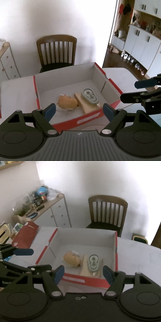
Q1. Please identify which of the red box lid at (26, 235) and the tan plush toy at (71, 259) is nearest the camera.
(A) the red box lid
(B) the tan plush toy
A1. B

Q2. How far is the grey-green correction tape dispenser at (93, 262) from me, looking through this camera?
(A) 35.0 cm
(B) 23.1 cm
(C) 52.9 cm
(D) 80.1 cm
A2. A

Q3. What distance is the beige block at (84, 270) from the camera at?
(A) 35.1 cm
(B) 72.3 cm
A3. A

